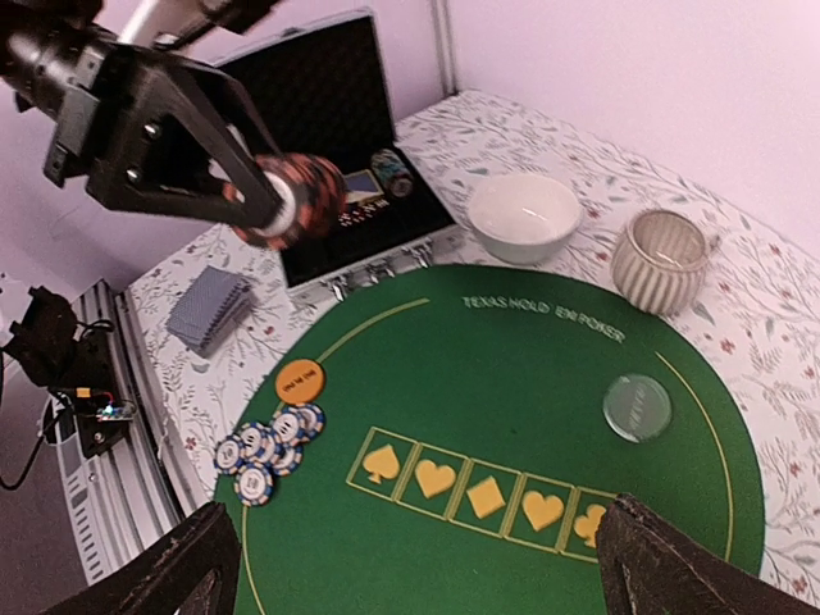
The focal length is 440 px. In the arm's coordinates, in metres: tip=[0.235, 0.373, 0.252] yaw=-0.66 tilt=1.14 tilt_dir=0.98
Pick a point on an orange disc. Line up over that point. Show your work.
Orange disc: at (300, 381)
Where the gripper would land: (472, 582)
Error right in the picture ≈ -0.149 m
Error up in the picture ≈ 0.187 m
Picture right, in the arm's axes = (cos(yaw), sin(yaw)) = (cos(-0.66), sin(-0.66)) = (0.790, -0.613)
Picture up, in the arm's axes = (-sin(yaw), cos(yaw)) = (0.613, 0.790)
Move = error right × picture right + error up × picture up = -0.149 × (0.790, -0.613) + 0.187 × (0.613, 0.790) = (-0.003, 0.239) m
Goal = tip + move = (0.235, 0.373) + (-0.003, 0.239) = (0.232, 0.612) m
Distance to move = √((-0.003)² + 0.239²) = 0.239 m
Lined up before moving (within 0.02 m)? 0.239 ≥ 0.02, so no
